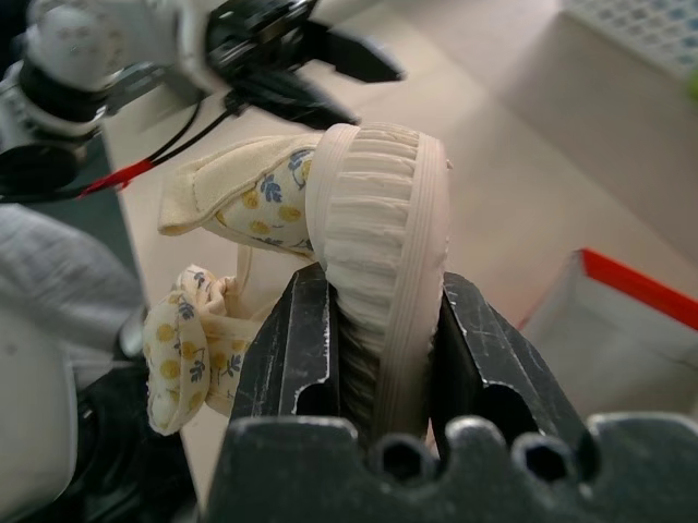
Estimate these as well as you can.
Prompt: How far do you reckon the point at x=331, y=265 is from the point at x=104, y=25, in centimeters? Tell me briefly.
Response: The point at x=331, y=265 and the point at x=104, y=25 sit about 27.6 centimetres from each other.

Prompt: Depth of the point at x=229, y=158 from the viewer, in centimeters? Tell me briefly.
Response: Along the camera's viewing axis, the point at x=229, y=158 is 11.0 centimetres out.

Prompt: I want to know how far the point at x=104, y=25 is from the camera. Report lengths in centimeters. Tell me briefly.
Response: The point at x=104, y=25 appears at a camera distance of 26.0 centimetres.

